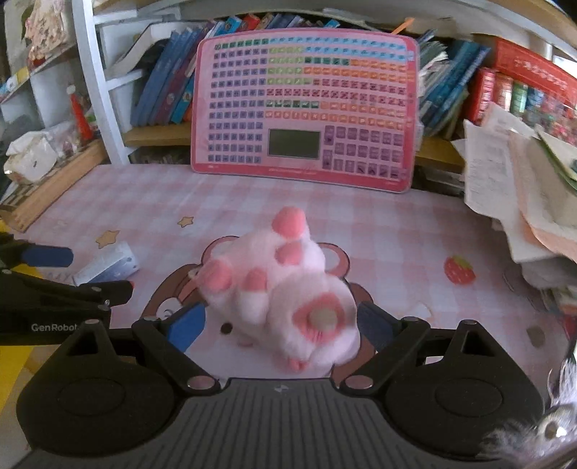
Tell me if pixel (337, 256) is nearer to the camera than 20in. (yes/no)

yes

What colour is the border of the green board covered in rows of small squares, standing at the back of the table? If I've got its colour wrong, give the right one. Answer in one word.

Pink

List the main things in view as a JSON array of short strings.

["plush toy", "learning board", "books", "shelf", "table", "stack of papers", "black gripper"]

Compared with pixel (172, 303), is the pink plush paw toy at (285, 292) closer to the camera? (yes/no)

yes

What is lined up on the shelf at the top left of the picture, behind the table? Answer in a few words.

A row of books

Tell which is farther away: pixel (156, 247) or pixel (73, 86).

pixel (73, 86)

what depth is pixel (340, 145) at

about 12.8in

